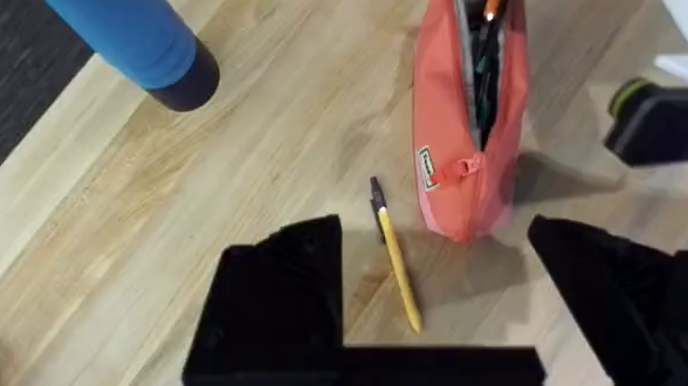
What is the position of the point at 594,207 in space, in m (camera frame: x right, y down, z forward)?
(0.228, 0.013, 0.390)

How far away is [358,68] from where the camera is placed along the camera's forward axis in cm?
44.0

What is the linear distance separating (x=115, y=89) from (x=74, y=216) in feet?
0.471

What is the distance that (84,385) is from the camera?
40.4cm

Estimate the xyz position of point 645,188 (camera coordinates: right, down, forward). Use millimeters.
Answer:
(273, -4, 388)

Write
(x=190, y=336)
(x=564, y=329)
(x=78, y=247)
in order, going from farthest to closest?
(x=78, y=247) > (x=190, y=336) > (x=564, y=329)

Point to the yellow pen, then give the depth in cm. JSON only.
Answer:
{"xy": [396, 262], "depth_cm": 38.8}

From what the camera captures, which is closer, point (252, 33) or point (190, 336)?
point (190, 336)

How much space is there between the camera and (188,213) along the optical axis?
42.8 cm

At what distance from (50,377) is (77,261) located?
0.112m

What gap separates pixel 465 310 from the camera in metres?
0.383

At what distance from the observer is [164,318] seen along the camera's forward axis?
16.11 inches

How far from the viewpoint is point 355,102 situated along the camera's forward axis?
433mm

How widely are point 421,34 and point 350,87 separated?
0.089 metres

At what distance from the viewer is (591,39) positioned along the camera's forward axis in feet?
1.381

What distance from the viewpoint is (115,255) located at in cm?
42.7

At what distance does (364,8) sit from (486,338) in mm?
348

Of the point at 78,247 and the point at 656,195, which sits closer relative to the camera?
the point at 656,195
